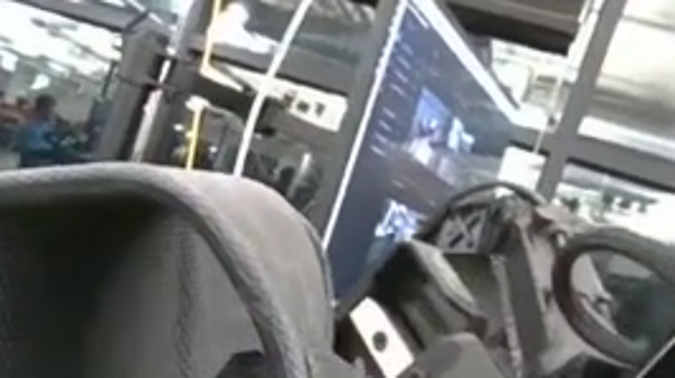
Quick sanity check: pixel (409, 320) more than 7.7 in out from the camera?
yes
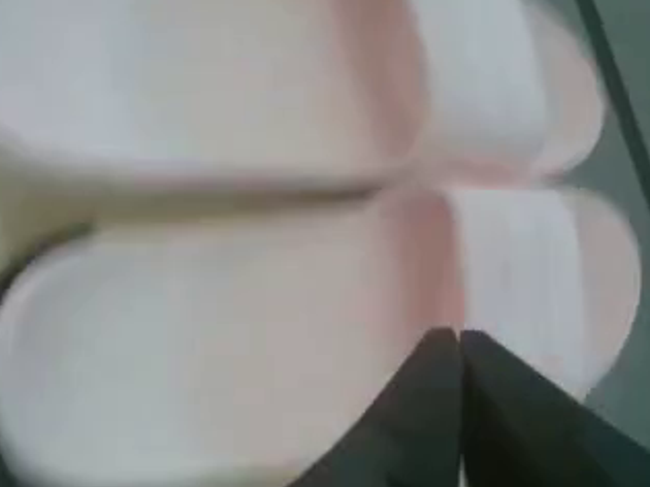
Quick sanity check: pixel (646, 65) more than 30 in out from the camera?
yes
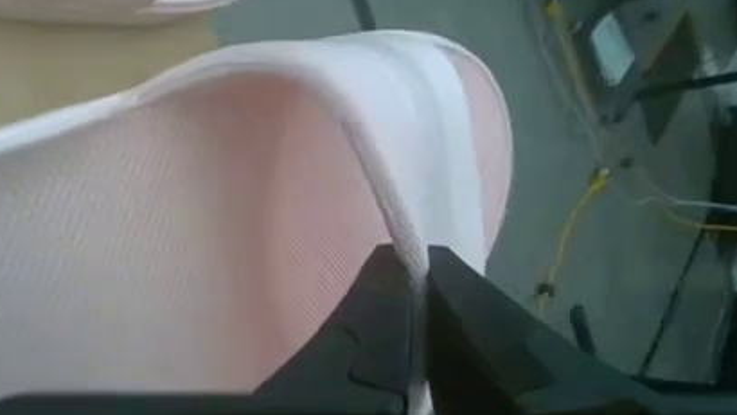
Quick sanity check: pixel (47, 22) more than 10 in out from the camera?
no
